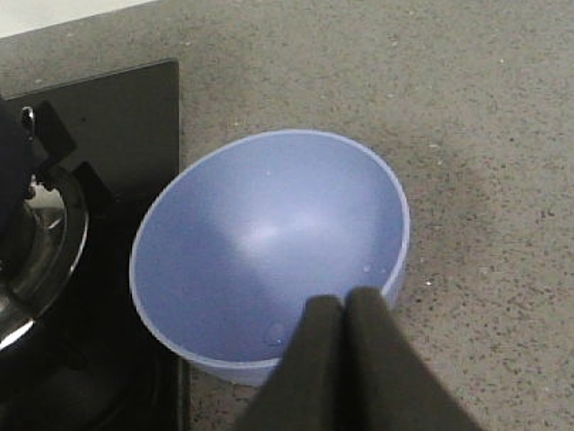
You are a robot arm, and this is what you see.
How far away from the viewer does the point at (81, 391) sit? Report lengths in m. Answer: Roughly 0.422 m.
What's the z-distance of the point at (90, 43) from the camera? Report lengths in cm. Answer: Roughly 64.1 cm.
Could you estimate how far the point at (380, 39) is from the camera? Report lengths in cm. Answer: Roughly 55.7 cm.
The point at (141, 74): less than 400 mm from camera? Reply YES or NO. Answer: NO.
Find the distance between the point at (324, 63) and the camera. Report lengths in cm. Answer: Roughly 55.6 cm.
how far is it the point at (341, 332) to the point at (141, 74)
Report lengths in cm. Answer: Roughly 52.6 cm.
